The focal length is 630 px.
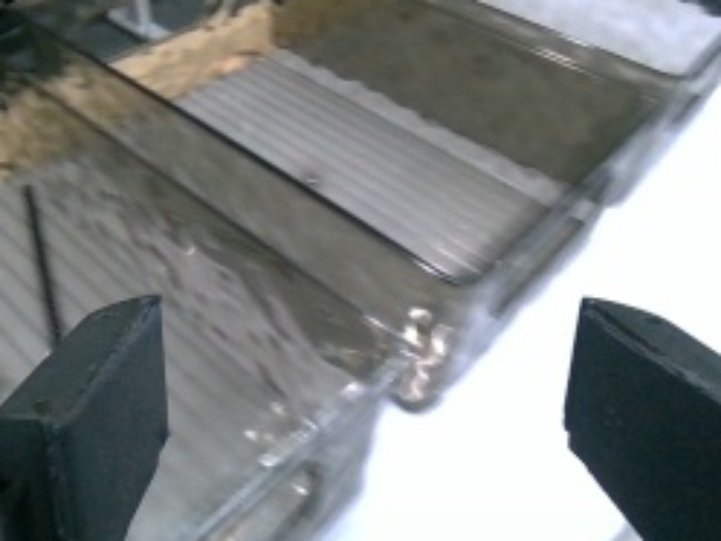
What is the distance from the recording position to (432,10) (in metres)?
0.328

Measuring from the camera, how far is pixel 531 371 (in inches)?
10.45

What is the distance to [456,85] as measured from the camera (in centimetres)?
34.4

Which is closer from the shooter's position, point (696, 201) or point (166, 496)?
point (166, 496)

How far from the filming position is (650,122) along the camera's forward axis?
270 mm

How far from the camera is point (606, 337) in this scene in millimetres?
90

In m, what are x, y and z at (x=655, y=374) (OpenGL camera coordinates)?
(0.037, -0.013, -0.081)

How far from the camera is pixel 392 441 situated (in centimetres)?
23.6

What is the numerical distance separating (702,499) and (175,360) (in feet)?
0.686

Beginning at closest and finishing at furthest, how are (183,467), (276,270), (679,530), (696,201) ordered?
(679,530), (276,270), (183,467), (696,201)

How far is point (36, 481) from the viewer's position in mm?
63

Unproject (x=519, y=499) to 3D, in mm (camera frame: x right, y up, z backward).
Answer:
(56, -82, -226)

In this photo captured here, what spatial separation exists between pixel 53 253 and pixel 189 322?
0.260 feet

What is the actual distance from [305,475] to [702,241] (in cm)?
26.1

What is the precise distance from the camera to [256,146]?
1.163ft

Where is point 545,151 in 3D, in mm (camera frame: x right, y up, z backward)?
(94, 61, -334)

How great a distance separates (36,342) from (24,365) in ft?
0.038

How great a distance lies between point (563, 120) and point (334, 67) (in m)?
0.149

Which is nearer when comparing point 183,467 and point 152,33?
point 183,467

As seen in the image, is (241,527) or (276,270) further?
(276,270)

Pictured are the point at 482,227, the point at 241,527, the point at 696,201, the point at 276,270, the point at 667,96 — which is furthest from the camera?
the point at 696,201

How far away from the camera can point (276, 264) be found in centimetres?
19.5

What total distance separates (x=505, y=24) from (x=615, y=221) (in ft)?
0.377
